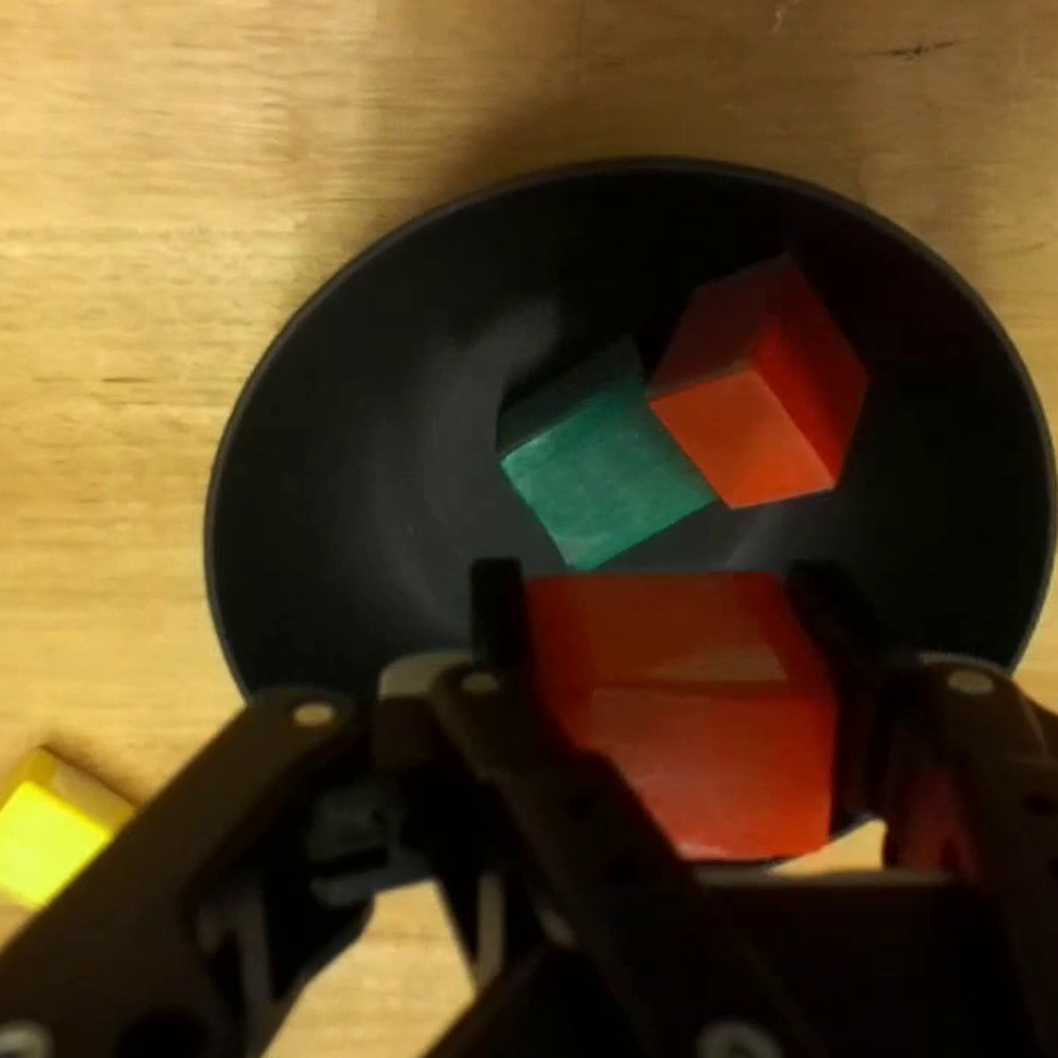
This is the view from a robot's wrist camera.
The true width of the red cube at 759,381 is 4.4 cm.
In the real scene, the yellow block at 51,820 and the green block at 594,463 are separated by 19.0 cm, point to point.
